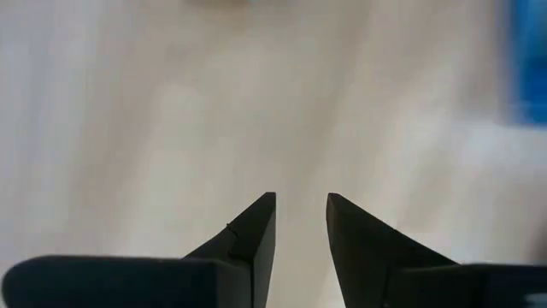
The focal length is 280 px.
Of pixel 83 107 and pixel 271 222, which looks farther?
pixel 83 107

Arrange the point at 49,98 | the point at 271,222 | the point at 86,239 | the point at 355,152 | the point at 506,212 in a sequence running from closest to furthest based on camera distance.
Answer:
the point at 271,222 < the point at 49,98 < the point at 86,239 < the point at 355,152 < the point at 506,212

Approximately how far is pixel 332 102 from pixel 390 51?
67mm

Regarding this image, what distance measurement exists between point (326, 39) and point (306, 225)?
0.512ft

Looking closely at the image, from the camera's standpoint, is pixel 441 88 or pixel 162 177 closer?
pixel 162 177

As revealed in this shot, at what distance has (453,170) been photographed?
28.3cm

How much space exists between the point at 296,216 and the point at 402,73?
0.511ft

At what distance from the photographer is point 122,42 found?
17.7cm

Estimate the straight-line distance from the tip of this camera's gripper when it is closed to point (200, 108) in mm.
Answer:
123

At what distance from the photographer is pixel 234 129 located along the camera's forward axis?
0.210 meters

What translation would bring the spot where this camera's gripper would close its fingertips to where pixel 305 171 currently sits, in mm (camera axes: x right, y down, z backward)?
(15, -7, -125)

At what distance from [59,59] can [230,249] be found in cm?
18.3

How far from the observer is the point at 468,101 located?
0.268 meters

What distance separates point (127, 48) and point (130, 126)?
0.051m

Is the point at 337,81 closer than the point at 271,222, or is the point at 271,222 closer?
the point at 271,222

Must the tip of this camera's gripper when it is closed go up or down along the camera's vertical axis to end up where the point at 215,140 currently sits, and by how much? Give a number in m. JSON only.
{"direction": "up", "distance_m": 0.031}

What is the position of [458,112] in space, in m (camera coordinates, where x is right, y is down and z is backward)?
(0.178, -0.043, -0.267)

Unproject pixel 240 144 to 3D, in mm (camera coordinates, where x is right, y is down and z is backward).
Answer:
(-27, -10, -214)

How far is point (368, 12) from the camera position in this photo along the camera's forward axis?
219mm

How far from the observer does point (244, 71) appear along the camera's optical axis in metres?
0.202

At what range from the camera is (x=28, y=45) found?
6.47 inches

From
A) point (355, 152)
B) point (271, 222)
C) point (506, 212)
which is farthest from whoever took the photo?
point (506, 212)

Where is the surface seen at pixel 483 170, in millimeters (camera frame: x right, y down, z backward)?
(223, 15, -295)

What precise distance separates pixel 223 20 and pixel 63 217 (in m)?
0.176

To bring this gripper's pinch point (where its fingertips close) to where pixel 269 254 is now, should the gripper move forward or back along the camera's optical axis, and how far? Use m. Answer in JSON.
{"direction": "back", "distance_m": 0.025}

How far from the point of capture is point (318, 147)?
23.3 centimetres

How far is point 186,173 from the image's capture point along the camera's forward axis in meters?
0.207
